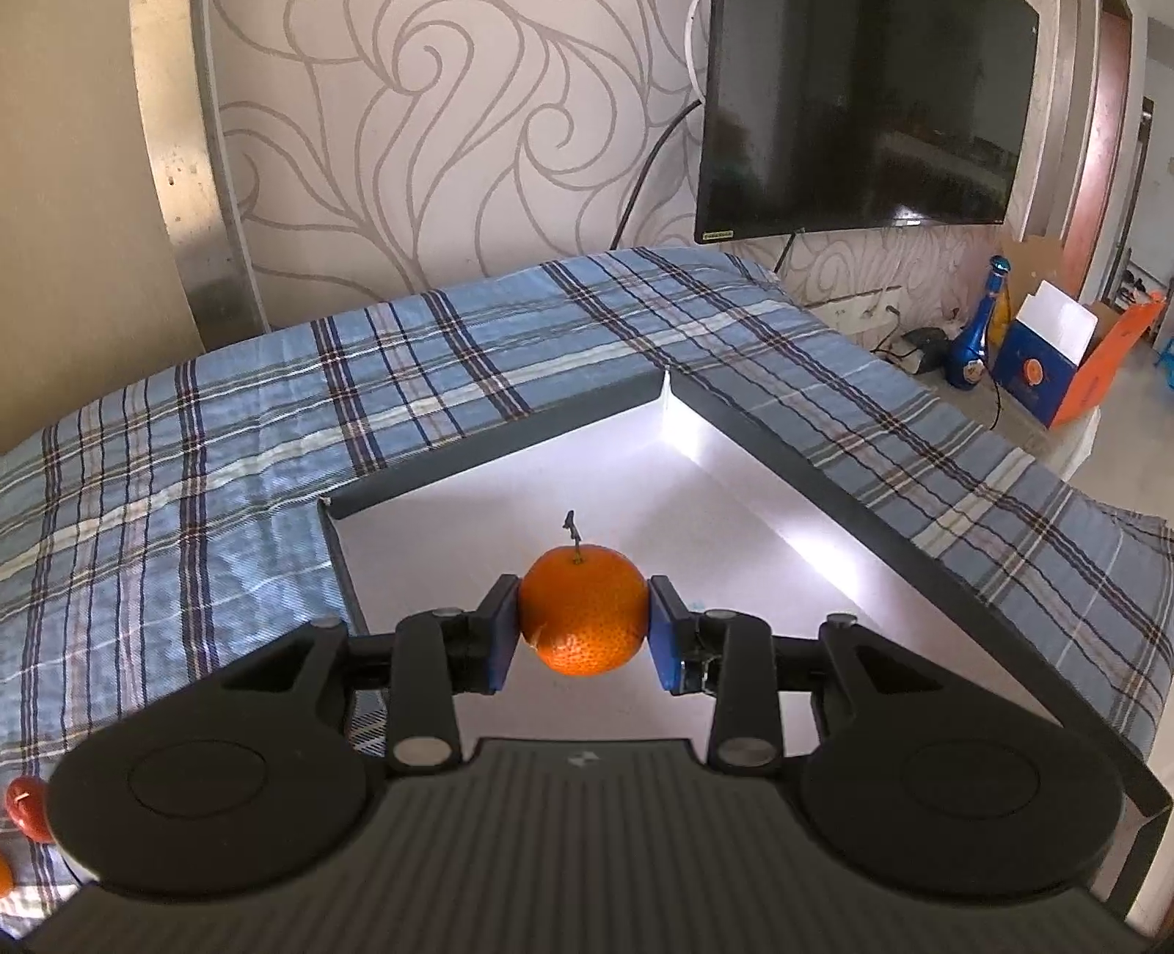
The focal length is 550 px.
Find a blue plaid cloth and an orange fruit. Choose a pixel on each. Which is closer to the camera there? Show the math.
Blue plaid cloth: pixel (161, 538), depth ≈ 22.7 cm
Orange fruit: pixel (585, 597), depth ≈ 13.0 cm
Comparison: 13.0 < 22.7
Closer to the camera: orange fruit
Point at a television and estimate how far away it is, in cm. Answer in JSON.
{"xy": [845, 114], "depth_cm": 52.6}
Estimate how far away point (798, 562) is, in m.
0.218
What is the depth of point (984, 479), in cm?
26.1
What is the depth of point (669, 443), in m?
0.273
